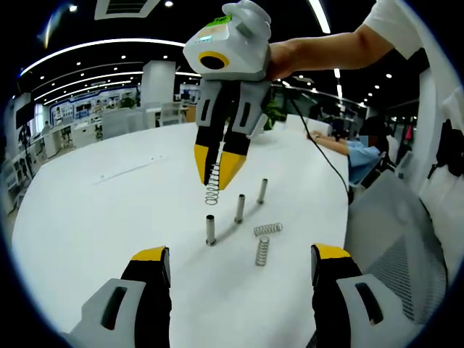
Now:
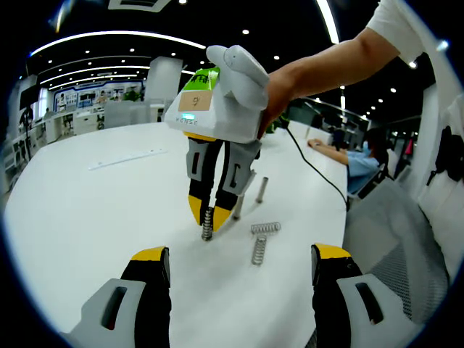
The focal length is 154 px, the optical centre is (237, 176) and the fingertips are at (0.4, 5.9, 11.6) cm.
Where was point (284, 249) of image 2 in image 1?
[287, 249]
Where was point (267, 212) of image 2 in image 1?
[269, 213]
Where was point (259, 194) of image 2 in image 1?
[260, 195]
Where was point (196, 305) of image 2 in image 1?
[203, 307]
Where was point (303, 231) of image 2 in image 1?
[306, 230]
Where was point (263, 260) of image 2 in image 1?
[266, 261]
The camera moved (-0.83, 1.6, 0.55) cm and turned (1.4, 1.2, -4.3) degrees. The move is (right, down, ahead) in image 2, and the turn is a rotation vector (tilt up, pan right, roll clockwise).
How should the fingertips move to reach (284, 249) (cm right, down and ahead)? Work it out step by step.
In image 1: (287, 249)
Lens distortion: too large to triangulate
Estimated depth ≈ 22.6 cm
Right of the camera ≈ 7.7 cm
Down from the camera ≈ 12.2 cm
From the fingertips = (right, down, depth) − fingertips = (7.7, 12.2, 22.6) − (0.4, 5.9, 11.6) = (7.3, 6.3, 11.0) cm
Would the fingertips close on that exact spot? no
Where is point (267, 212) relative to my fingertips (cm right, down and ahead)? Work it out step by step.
In image 1: (269, 213)
Lens distortion: small
With the camera's turn undone = (269, 213) rotated by (-1.4, -1.2, 4.3) degrees = (263, 219)
Disparity in y = 219 − 212 = 7 px, too small to triangulate
Estimated depth ≈ 31.1 cm
Right of the camera ≈ 6.3 cm
Down from the camera ≈ 7.6 cm
From the fingertips = (right, down, depth) − fingertips = (6.3, 7.6, 31.1) − (0.4, 5.9, 11.6) = (5.9, 1.7, 19.5) cm
Would the fingertips close on that exact spot? no
